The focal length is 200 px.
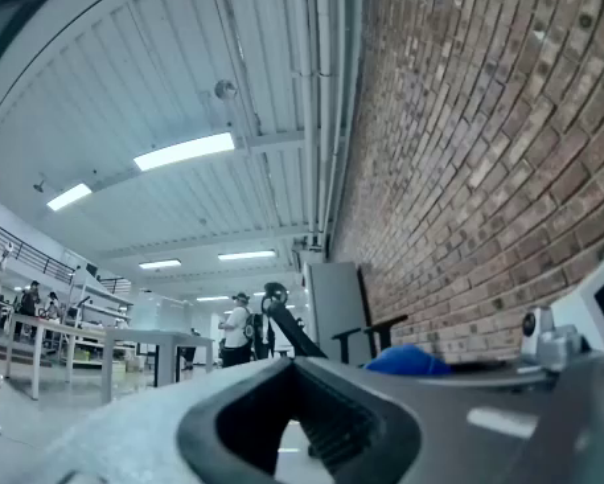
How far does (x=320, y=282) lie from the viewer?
1968 mm

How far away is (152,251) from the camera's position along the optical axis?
3719 mm

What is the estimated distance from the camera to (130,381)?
236.6 cm

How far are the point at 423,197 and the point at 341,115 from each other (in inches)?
49.57

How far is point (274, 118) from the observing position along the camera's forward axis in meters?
2.026

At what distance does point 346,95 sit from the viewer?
5.176 feet

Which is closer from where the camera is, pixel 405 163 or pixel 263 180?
pixel 405 163

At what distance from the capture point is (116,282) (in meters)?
4.106

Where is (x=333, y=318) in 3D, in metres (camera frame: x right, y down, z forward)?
(0.306, 0.711, 1.786)

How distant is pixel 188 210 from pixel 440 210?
347.4cm

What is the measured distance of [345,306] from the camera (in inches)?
72.84

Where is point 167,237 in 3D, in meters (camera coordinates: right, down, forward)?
(-2.814, -0.139, 3.656)

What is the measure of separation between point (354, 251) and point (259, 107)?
1.892 meters

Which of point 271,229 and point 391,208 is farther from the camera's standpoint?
point 271,229

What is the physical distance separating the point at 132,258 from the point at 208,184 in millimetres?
3045

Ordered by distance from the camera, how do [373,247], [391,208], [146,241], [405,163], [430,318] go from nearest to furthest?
1. [430,318]
2. [405,163]
3. [391,208]
4. [373,247]
5. [146,241]

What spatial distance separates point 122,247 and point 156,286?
1391mm

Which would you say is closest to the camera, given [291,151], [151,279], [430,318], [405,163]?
[430,318]

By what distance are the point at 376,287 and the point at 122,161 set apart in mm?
3406

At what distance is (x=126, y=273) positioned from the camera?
4037 millimetres

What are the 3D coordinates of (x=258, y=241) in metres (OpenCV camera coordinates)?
(-0.911, -0.021, 4.114)

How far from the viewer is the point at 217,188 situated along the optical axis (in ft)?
9.186

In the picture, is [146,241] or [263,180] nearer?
[263,180]
